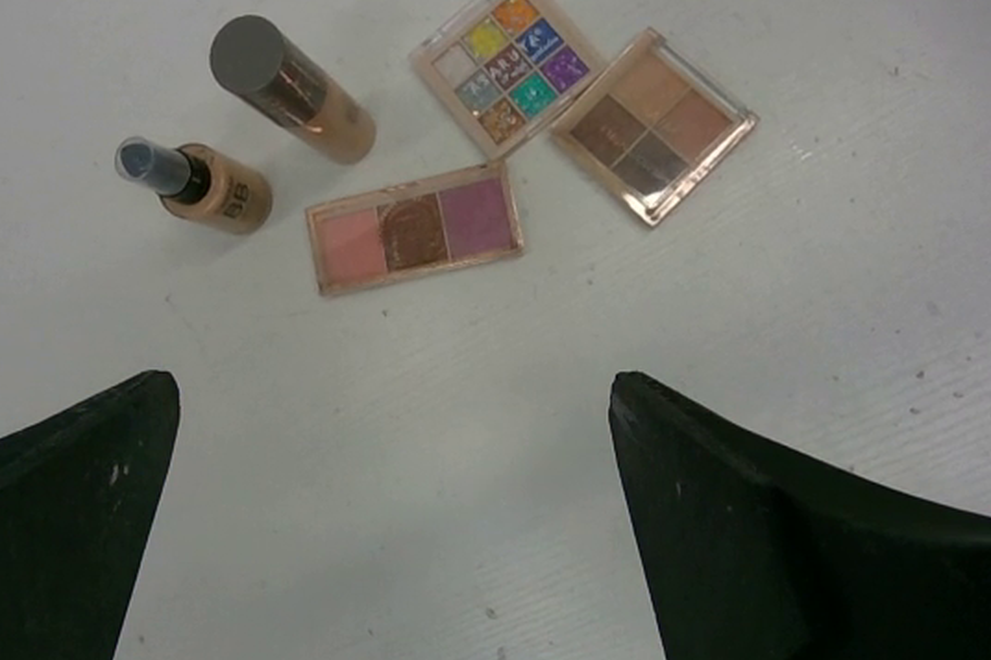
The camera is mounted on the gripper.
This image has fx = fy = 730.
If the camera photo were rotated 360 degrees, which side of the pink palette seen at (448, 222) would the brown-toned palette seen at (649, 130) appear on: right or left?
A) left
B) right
B
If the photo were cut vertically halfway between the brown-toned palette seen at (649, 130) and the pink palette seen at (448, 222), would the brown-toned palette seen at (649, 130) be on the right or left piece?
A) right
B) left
A
